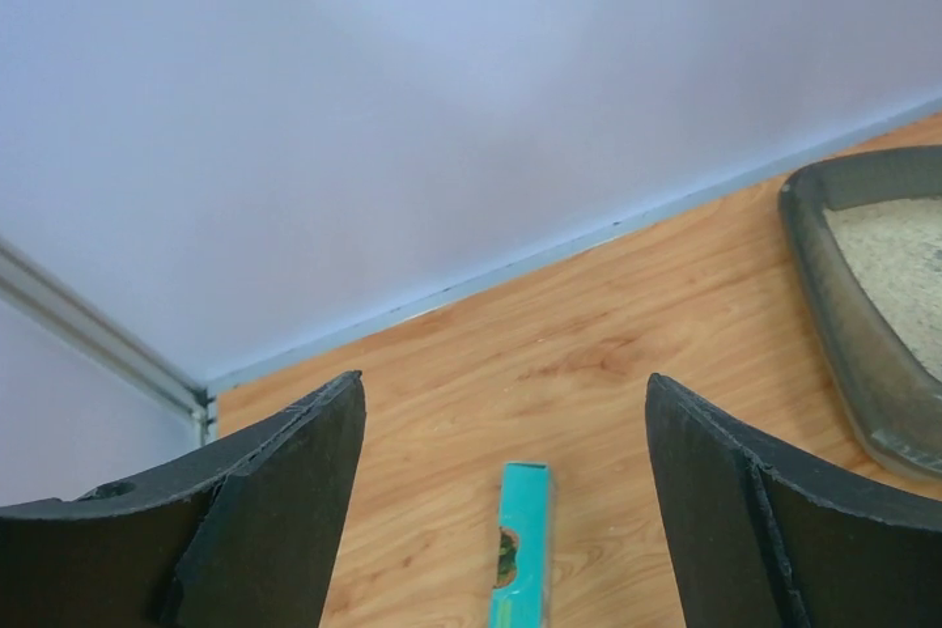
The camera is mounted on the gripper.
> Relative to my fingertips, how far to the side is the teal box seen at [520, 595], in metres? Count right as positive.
0.010
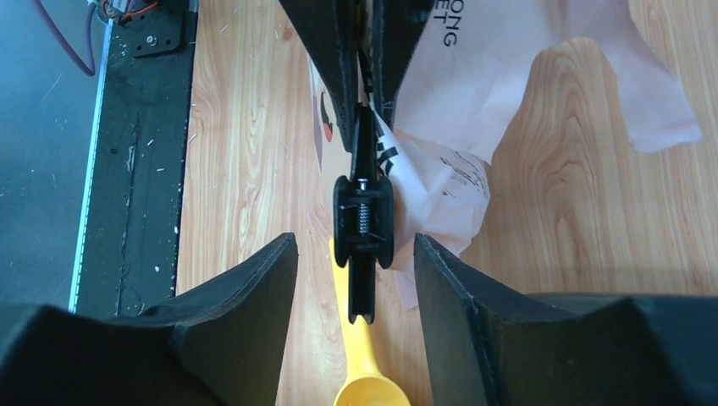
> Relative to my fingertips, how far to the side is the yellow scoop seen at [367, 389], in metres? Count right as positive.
0.015
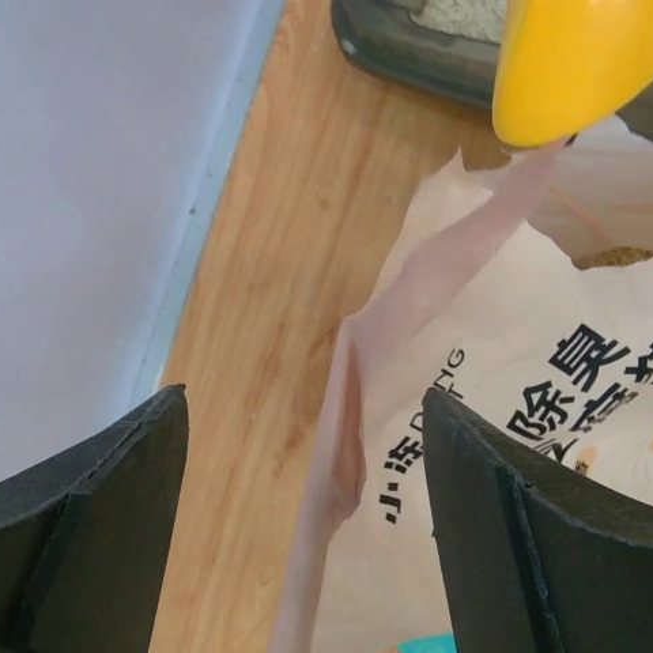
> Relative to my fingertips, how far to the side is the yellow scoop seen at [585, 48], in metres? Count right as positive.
0.066
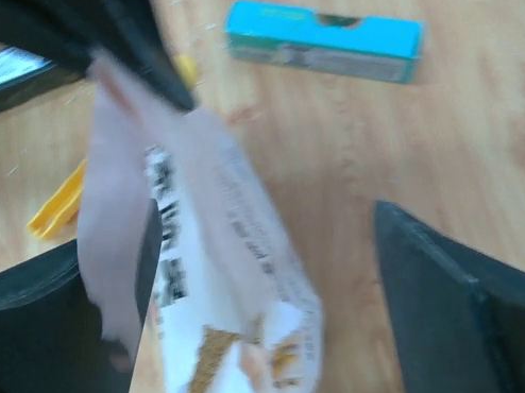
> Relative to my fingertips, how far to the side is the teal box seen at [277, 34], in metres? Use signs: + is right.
0.014
